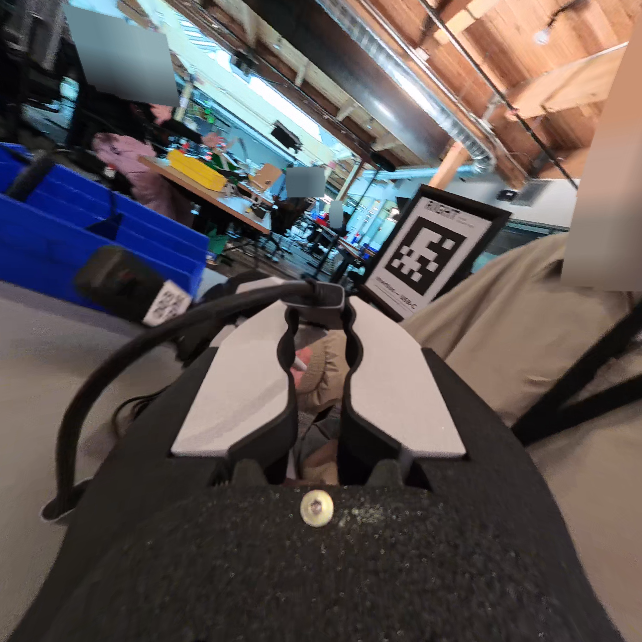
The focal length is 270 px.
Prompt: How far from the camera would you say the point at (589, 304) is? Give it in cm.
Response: ~26.5 cm.

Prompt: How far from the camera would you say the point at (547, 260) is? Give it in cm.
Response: ~31.4 cm.

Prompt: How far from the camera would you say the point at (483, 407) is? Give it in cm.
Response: ~7.2 cm.

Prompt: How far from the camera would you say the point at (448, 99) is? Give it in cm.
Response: ~326.3 cm.

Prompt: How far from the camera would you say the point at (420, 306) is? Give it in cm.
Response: ~62.2 cm.

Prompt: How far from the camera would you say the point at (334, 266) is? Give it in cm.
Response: ~487.7 cm.

